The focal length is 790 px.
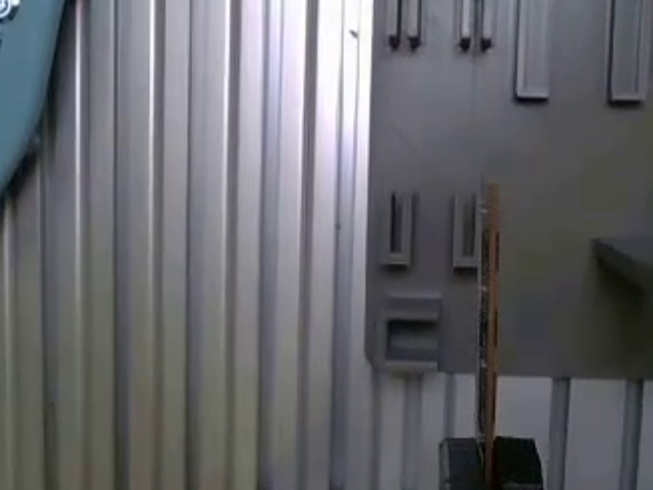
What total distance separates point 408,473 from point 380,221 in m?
0.140

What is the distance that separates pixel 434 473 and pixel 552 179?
0.554ft

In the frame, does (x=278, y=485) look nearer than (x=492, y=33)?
No

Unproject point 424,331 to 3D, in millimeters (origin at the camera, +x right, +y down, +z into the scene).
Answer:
(50, 43, 395)

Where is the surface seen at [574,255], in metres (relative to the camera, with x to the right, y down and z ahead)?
(0.127, 0.005, 0.394)

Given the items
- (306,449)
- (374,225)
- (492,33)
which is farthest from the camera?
(306,449)

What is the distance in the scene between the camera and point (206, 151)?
42.4 centimetres

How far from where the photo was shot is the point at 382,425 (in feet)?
1.391

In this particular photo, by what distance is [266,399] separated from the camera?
17.06 inches

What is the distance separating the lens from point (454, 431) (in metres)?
0.417

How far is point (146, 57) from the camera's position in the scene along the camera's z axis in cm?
42.4

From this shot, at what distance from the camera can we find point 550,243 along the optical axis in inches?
15.54

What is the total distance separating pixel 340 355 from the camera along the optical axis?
16.73 inches

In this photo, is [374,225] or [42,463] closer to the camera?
[374,225]

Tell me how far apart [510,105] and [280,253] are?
14.2 cm

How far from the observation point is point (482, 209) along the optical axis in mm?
387

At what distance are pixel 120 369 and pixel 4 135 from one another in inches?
5.32

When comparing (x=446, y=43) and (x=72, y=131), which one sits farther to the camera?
(x=72, y=131)

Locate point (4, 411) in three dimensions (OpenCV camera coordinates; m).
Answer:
(-0.175, 0.091, 0.454)

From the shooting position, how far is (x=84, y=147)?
0.435 m

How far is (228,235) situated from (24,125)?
0.364 feet

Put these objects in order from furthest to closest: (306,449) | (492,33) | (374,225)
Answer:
(306,449) → (374,225) → (492,33)

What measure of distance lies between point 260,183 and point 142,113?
7.1 centimetres
